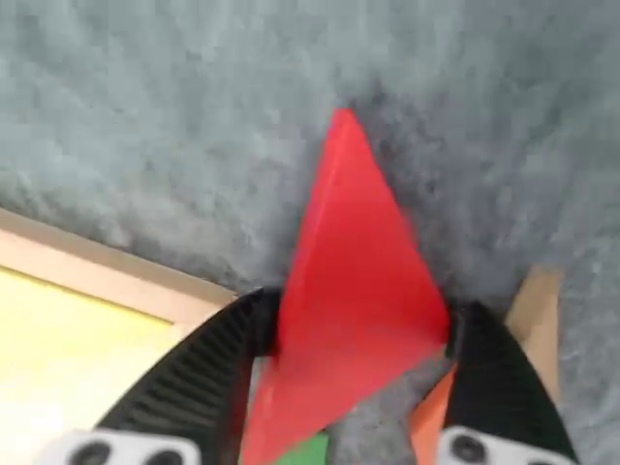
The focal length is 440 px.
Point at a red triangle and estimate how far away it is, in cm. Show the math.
Pixel: (362, 310)
Endpoints: (286, 284), (447, 329)
Size in the image = sqrt((447 - 286)^2 + (329 - 284)^2) = 167 px
Real size: about 4.5 cm
Depth = focal length * real size / size in the image = 440 * 4.5 / 167 = 11.9 cm
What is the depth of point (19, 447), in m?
0.138
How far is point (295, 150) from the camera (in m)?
0.103
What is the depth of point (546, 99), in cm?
9.8
